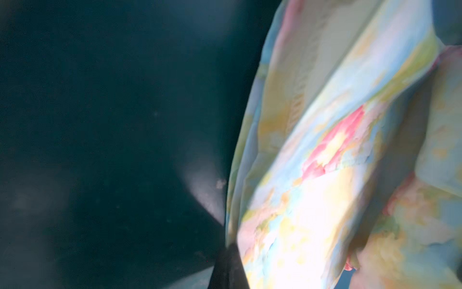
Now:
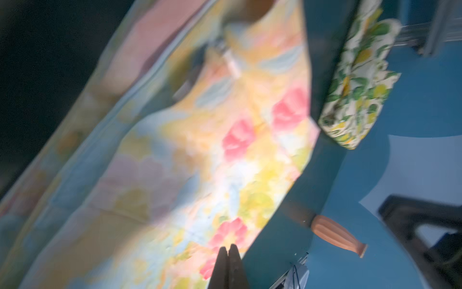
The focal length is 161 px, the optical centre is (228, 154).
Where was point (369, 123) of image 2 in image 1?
out of view
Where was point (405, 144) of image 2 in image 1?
out of view
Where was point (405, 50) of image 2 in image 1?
out of view
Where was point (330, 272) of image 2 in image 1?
out of view
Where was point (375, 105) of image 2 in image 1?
out of view
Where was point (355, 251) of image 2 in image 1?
out of view
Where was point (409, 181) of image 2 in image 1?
out of view
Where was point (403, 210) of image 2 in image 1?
out of view
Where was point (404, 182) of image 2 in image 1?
out of view
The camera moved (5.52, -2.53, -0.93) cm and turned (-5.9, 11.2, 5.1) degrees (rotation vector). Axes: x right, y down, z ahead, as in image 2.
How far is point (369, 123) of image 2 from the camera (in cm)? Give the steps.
In image 1: out of view, so can't triangulate
Depth ≈ 35.4 cm
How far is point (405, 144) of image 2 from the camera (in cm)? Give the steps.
In image 1: out of view, so can't triangulate
Depth ≈ 46.3 cm
